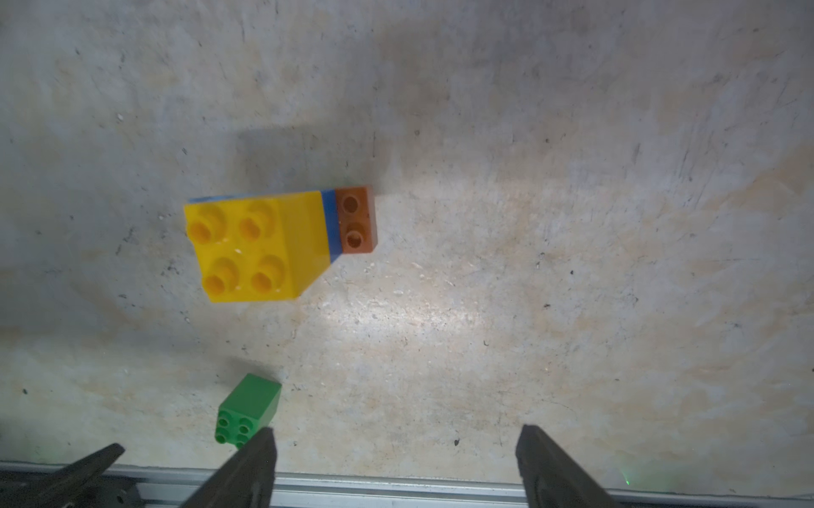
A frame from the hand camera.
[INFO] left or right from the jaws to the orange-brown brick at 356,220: Left
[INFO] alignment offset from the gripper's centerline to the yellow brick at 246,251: Left 5 centimeters, then up 5 centimeters
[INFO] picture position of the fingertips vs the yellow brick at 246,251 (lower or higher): Lower
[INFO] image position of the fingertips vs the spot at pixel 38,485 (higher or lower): Higher
